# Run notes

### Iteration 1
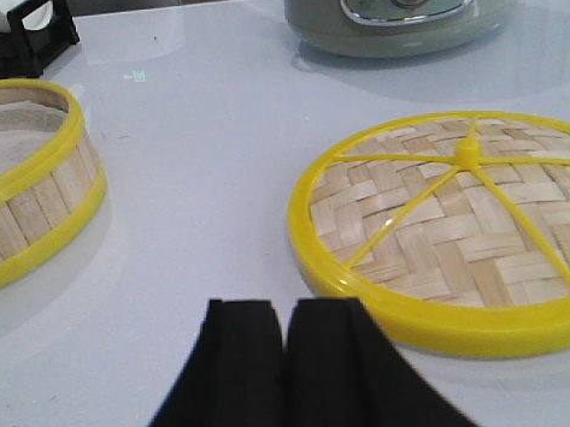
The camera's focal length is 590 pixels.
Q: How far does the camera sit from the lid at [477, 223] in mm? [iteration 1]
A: 320 mm

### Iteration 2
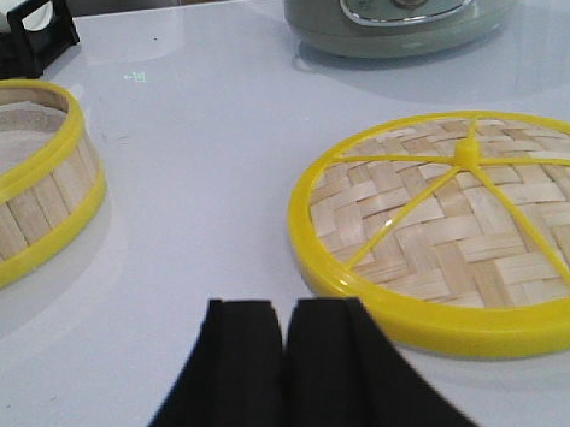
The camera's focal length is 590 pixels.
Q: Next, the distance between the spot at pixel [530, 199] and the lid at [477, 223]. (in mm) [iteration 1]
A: 34 mm

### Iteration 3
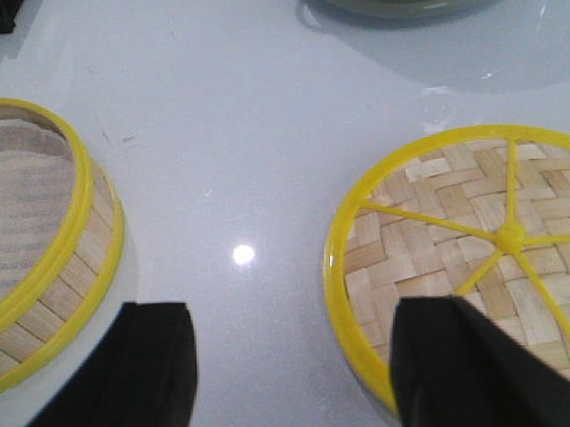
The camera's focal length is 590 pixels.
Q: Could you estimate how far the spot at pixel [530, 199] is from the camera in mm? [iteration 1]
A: 327 mm
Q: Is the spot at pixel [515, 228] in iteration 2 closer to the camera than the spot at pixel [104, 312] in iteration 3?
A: Yes
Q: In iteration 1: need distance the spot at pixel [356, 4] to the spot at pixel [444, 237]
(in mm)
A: 289 mm
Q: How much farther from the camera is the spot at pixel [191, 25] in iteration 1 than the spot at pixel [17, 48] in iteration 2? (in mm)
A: 105 mm
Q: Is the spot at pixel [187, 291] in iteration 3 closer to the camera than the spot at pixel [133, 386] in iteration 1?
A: No
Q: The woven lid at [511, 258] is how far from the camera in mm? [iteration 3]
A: 343 mm
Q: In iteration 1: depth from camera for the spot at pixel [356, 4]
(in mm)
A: 526 mm
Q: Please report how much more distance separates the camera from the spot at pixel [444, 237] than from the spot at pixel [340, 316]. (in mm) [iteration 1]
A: 209 mm
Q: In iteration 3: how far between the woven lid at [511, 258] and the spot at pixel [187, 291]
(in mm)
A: 210 mm
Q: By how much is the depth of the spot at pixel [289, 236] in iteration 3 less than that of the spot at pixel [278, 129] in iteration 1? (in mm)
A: 86 mm
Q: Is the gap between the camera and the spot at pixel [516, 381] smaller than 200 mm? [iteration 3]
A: Yes
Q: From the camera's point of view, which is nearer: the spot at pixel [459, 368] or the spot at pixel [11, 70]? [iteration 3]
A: The spot at pixel [459, 368]
